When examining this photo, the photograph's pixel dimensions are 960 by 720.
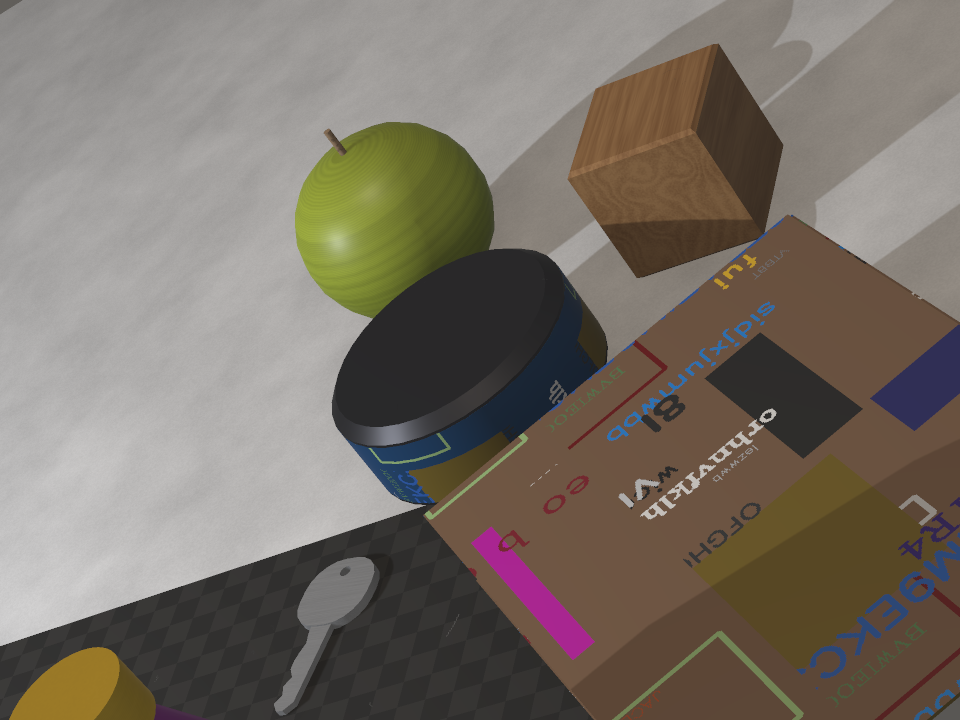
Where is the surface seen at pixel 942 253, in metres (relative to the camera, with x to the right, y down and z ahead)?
(0.134, -0.031, 0.744)

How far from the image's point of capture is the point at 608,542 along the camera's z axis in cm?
67.7

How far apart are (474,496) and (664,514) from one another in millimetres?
75

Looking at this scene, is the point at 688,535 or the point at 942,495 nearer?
the point at 942,495

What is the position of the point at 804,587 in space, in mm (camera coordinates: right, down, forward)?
(78, 55, 620)

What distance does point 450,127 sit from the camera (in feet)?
3.22

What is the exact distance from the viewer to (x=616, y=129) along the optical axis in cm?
80.5

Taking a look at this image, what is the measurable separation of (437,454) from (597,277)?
105 mm

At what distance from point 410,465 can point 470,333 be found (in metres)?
0.04

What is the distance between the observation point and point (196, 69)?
3.829 ft

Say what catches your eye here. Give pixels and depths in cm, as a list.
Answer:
- can [463, 369]: 77.1 cm
- cube [677, 162]: 78.8 cm

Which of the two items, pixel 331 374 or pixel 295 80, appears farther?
pixel 295 80

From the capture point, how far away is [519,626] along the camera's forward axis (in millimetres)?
672

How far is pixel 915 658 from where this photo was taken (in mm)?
581

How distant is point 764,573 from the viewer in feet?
2.07

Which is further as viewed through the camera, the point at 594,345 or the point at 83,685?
the point at 594,345

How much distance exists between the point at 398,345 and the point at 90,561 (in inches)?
6.23

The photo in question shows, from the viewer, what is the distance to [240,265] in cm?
99.5
